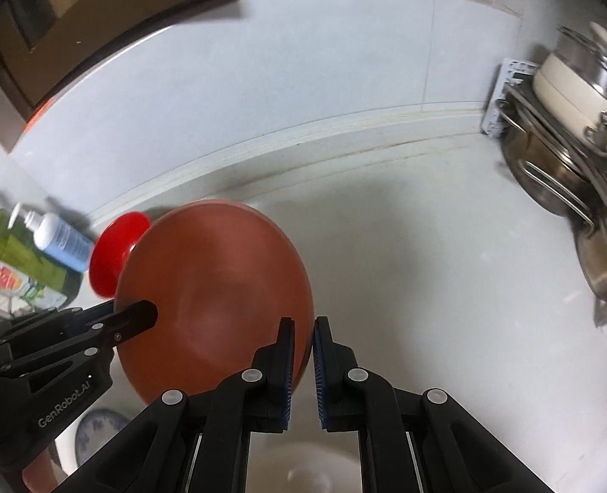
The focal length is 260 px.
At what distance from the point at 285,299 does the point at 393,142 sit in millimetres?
298

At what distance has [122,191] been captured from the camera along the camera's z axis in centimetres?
29.9

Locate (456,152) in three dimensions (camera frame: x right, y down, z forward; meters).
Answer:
(0.234, -0.145, 0.329)

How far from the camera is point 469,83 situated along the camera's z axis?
271mm

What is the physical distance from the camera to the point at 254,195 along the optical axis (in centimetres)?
33.5

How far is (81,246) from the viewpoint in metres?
0.29

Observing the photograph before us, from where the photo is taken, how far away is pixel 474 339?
8.29 inches

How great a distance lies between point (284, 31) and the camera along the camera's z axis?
0.628 feet

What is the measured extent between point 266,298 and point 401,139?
309 mm

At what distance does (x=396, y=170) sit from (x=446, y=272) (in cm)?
15.2

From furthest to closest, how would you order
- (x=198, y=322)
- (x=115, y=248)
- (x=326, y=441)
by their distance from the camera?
1. (x=115, y=248)
2. (x=326, y=441)
3. (x=198, y=322)

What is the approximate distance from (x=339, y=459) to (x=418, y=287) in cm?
18.8

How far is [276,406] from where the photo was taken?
0.07 m

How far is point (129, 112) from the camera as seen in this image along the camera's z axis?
0.694 ft

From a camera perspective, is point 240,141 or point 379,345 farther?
point 240,141

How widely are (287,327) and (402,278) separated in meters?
0.18

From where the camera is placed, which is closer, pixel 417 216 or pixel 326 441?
pixel 326 441

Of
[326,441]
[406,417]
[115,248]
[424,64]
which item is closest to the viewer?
[406,417]

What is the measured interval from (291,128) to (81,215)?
349mm

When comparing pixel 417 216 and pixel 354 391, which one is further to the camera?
pixel 417 216

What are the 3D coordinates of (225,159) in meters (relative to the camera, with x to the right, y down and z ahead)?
(-0.100, -0.113, 0.313)

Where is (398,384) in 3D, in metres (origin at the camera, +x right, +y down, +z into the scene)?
(0.088, 0.127, 0.206)

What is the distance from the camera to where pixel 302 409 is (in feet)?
0.68
